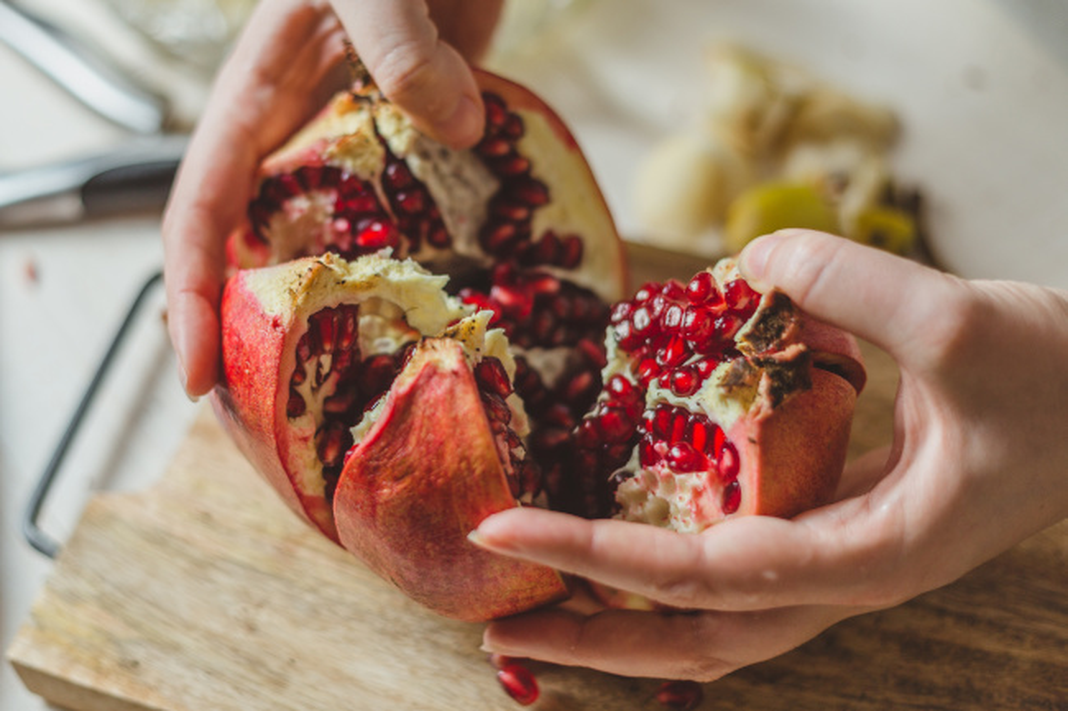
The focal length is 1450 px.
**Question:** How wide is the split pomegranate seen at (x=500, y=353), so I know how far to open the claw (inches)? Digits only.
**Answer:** 5.0

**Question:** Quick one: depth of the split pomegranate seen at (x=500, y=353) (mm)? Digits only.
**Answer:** 293

